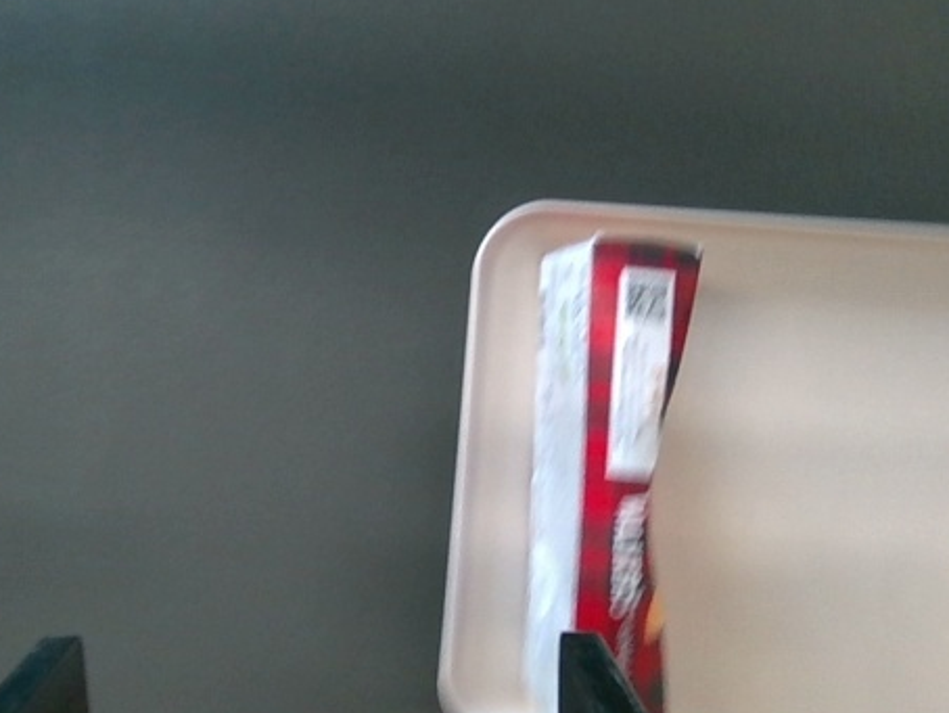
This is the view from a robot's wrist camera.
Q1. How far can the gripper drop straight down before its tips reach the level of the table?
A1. about 0.241m

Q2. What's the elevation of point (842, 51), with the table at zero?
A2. about 0.000m

